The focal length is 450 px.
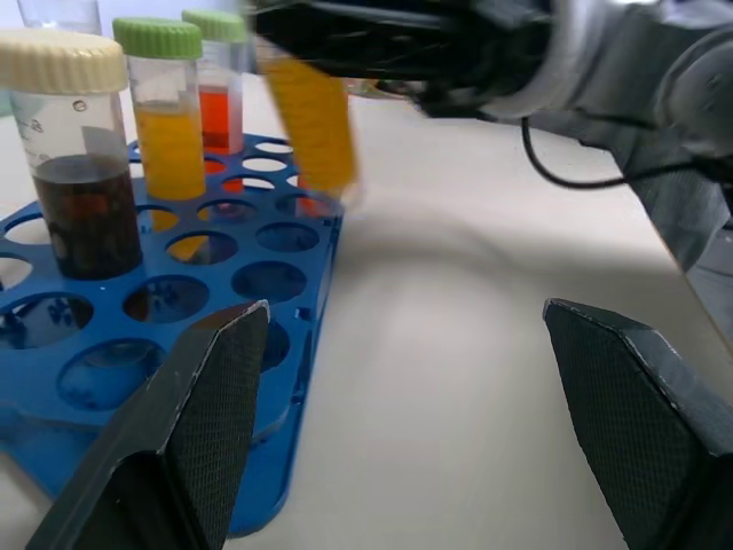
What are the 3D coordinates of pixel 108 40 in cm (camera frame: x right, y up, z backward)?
(-8.4, 7.7, -14.4)

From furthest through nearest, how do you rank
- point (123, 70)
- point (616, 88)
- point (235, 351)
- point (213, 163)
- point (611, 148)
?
point (611, 148)
point (213, 163)
point (616, 88)
point (123, 70)
point (235, 351)

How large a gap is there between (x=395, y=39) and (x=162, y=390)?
0.451ft

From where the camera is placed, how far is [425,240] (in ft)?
1.021

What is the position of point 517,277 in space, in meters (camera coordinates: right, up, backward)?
(0.094, 0.000, -0.282)

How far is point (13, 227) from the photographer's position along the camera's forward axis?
0.191m

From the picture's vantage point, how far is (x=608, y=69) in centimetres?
21.3

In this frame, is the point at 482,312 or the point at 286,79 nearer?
the point at 286,79

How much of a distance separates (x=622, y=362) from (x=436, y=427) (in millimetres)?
115

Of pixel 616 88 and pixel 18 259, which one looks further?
pixel 616 88

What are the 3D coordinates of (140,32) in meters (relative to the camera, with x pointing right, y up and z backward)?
(-0.094, 0.101, -0.184)

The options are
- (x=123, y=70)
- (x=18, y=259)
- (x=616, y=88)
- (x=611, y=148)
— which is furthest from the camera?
(x=611, y=148)

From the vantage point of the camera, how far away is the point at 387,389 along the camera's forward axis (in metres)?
0.190

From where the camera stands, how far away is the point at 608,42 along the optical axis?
20.6 centimetres

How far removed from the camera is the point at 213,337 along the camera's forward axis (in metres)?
0.075

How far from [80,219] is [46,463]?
0.080 meters

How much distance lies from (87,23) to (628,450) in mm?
736

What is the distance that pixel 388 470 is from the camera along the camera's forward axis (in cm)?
15.7

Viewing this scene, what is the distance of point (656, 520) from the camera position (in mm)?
63

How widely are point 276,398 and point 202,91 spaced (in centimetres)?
21.4

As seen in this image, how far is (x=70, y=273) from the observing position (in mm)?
162

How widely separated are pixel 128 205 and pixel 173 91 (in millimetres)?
68
